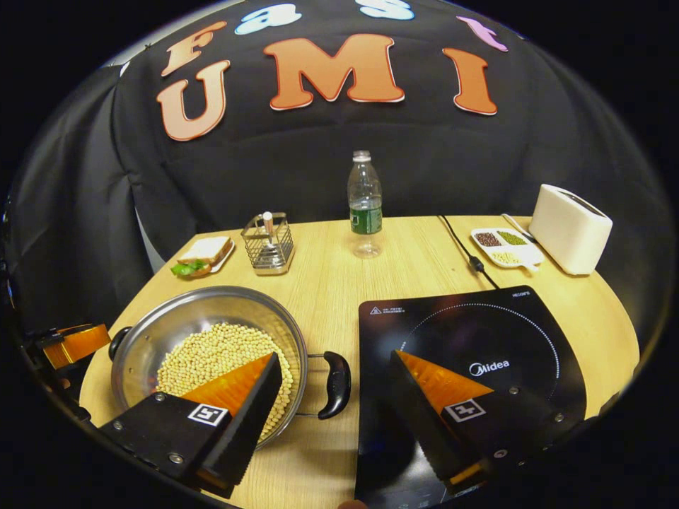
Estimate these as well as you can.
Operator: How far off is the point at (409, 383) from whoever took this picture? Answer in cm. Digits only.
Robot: 10.3
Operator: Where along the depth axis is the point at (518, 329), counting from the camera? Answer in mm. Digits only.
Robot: 198
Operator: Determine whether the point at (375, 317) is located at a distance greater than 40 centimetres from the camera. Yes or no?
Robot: No.
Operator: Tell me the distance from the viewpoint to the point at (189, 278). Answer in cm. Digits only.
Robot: 46.3
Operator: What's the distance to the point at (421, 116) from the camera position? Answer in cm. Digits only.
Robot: 49.0
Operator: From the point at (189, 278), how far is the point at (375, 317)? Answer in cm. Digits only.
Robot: 45.7
